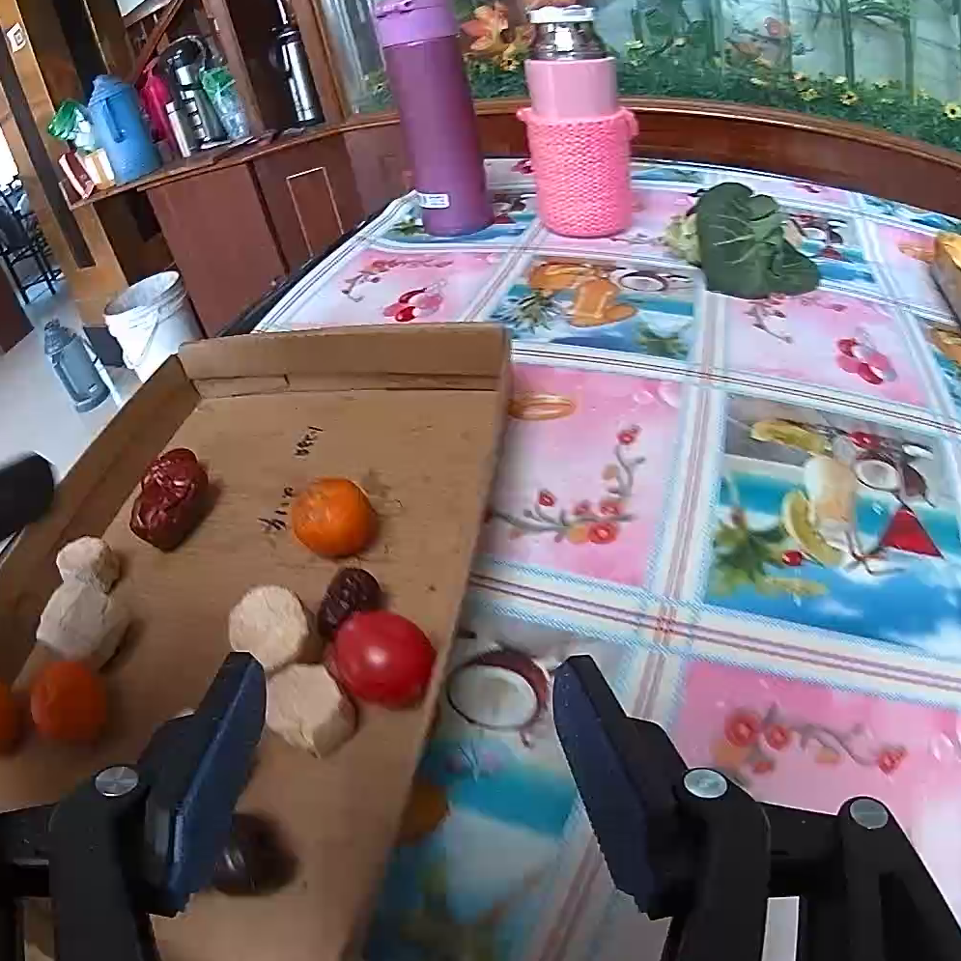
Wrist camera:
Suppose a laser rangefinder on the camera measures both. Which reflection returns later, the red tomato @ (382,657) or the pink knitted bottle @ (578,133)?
the pink knitted bottle
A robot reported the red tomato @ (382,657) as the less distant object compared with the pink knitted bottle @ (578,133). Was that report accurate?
yes
